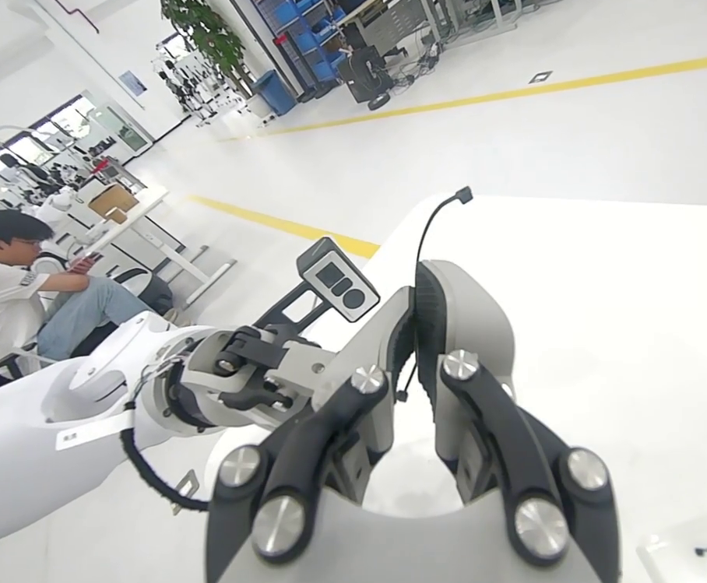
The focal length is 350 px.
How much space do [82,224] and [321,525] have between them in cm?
329.8

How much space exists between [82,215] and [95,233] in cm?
20.1

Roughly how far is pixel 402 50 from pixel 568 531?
4838 millimetres

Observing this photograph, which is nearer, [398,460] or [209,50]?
[398,460]

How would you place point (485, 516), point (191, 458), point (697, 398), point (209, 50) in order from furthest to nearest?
point (209, 50) → point (191, 458) → point (697, 398) → point (485, 516)

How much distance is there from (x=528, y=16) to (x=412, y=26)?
1261 mm

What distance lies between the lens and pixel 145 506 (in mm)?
1791

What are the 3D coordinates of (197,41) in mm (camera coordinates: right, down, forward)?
(-2023, -3387, 5053)

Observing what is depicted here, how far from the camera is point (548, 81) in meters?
2.077

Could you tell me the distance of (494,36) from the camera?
122.23 inches

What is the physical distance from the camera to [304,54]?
15.473ft

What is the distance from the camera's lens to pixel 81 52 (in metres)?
5.680

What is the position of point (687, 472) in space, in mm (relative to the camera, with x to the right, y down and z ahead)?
(255, 139, 225)

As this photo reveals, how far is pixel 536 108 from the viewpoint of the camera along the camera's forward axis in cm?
196.9

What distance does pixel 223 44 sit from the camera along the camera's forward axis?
5.057 metres

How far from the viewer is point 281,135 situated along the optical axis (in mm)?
4770

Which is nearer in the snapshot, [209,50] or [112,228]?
[112,228]

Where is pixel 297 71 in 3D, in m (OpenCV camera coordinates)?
(-0.713, -3.067, 4.927)

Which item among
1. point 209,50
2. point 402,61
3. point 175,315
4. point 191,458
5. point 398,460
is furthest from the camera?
point 209,50

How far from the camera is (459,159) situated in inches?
82.24

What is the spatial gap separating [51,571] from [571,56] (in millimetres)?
4019

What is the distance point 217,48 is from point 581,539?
634.8 cm
